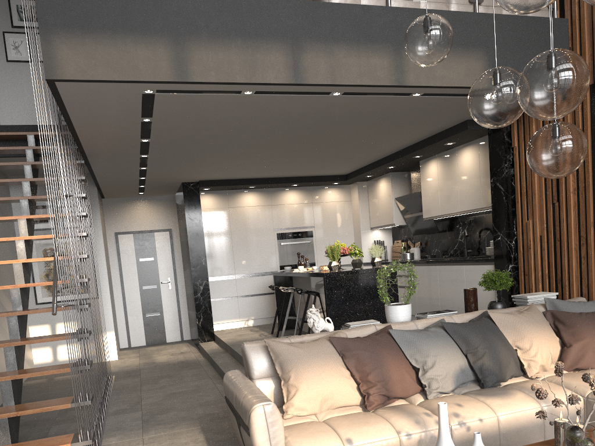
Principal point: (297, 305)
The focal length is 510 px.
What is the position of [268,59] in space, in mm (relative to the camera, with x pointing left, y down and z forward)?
(215, -1806, 3728)

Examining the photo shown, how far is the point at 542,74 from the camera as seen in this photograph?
1.75 meters

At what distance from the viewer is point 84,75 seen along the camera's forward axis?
11.1 ft

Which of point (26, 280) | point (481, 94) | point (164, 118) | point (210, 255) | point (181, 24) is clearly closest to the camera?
point (481, 94)

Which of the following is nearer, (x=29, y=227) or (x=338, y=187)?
(x=29, y=227)

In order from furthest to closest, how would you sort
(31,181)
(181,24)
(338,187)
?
(338,187), (31,181), (181,24)

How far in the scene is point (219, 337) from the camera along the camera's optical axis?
769cm

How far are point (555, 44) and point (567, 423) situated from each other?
394cm

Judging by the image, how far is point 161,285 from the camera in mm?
9202

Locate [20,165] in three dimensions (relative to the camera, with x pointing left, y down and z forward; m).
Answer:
(3.08, -1.56, 5.66)

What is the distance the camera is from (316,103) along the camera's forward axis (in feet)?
14.3

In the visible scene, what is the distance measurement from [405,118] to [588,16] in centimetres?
170

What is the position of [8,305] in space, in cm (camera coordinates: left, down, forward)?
(370, -1, 652)

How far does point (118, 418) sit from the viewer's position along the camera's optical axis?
15.6ft

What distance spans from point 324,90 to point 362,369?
2.26 metres

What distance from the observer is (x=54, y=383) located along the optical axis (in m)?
6.58

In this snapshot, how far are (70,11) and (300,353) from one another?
106 inches

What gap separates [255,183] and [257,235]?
0.92 metres

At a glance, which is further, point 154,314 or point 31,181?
point 154,314

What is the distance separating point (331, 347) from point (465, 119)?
11.2 feet

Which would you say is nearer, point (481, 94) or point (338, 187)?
point (481, 94)

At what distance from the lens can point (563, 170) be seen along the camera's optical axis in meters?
2.16

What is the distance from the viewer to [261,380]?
3362 mm
